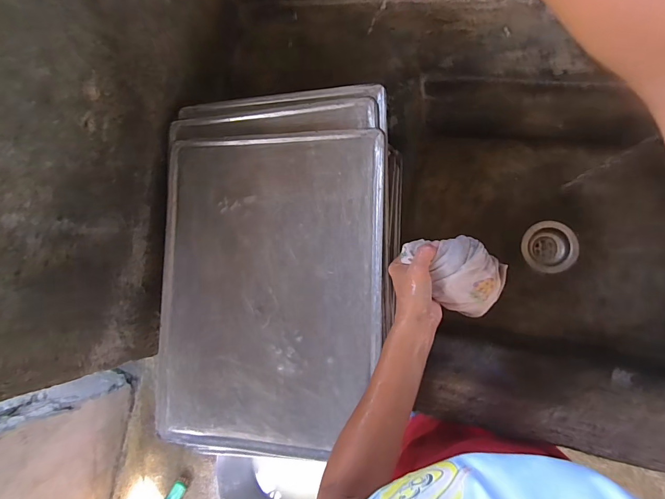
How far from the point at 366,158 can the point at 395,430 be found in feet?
1.13

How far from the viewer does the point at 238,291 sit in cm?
51.4

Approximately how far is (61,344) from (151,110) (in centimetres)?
35.1

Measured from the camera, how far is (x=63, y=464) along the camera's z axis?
3.774 feet

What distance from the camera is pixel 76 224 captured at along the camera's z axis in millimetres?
443

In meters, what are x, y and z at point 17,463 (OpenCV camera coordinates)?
(-0.911, 0.619, 1.008)

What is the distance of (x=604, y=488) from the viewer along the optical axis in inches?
8.06

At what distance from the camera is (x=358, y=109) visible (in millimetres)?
496

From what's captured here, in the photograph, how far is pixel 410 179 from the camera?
717 mm

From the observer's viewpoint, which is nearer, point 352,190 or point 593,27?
point 593,27

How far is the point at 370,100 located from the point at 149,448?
1.57m

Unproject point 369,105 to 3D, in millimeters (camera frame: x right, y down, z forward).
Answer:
(52, -206, 492)

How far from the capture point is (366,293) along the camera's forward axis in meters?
0.47

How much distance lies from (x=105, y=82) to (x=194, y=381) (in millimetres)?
425

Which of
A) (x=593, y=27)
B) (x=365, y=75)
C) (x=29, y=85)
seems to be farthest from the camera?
(x=365, y=75)

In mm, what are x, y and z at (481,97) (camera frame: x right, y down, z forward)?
(267, -271, 615)

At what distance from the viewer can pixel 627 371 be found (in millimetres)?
493

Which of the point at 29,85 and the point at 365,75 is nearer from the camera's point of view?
the point at 29,85

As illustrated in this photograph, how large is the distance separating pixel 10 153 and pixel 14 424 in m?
1.06

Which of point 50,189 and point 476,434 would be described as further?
point 476,434

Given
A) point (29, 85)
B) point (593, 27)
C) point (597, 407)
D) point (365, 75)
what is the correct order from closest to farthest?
1. point (593, 27)
2. point (29, 85)
3. point (597, 407)
4. point (365, 75)

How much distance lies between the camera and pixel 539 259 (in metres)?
0.75

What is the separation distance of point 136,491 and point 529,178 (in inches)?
69.50
